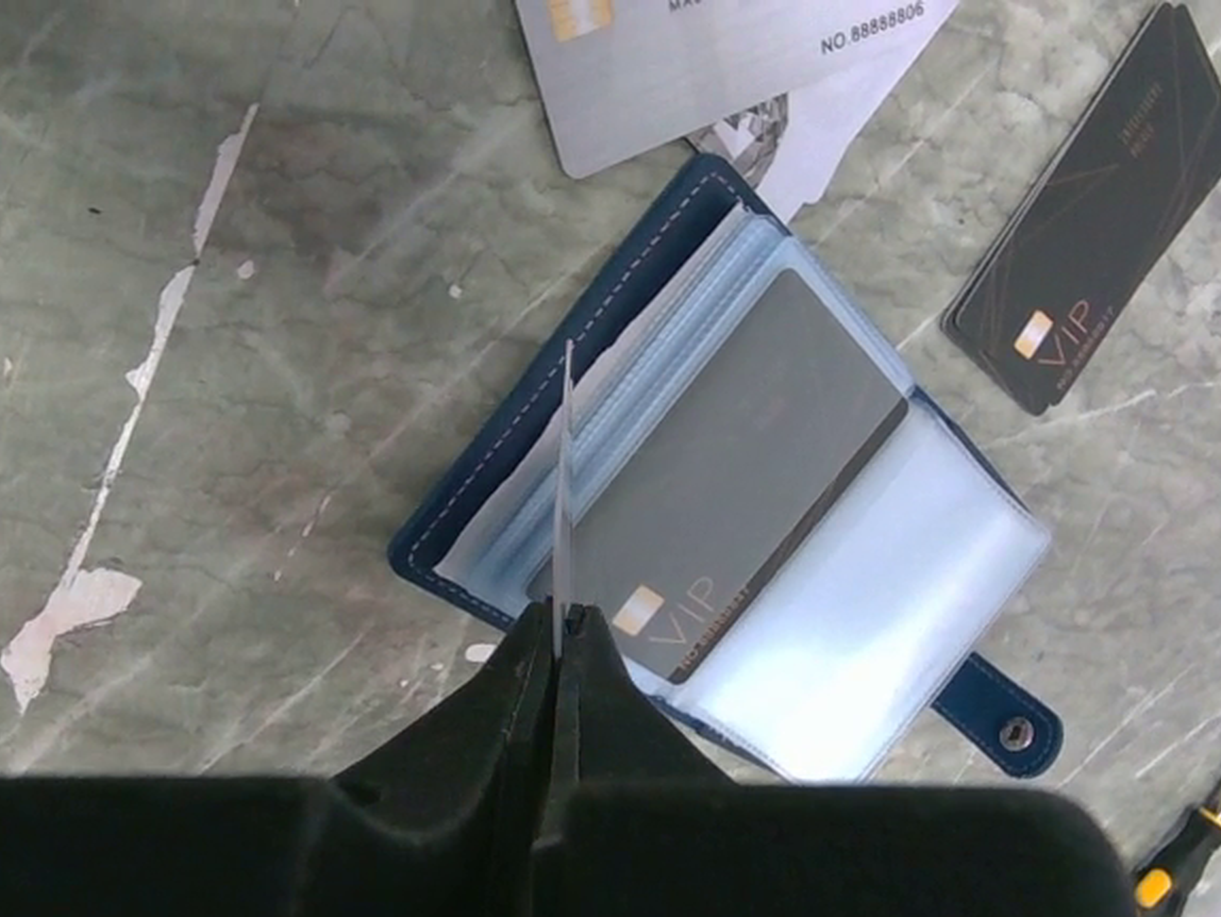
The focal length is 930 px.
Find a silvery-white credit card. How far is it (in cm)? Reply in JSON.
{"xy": [651, 64], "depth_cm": 16.5}
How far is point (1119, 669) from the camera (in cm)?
34.2
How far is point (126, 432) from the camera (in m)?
0.156
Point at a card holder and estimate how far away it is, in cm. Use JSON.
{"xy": [983, 703], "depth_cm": 26.2}
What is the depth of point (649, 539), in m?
0.197
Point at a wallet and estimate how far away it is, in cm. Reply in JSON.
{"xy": [809, 541], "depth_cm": 21.5}
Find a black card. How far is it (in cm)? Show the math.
Location: (1153, 147)
Edges: (990, 371), (1210, 62)
Apparent span = √((1210 - 990)² + (371 - 62)²) = 379 px
Real span ≈ 9.1 cm
Distance = focal length · real span / apparent span = 930 · 9.1 / 379 = 22.3 cm
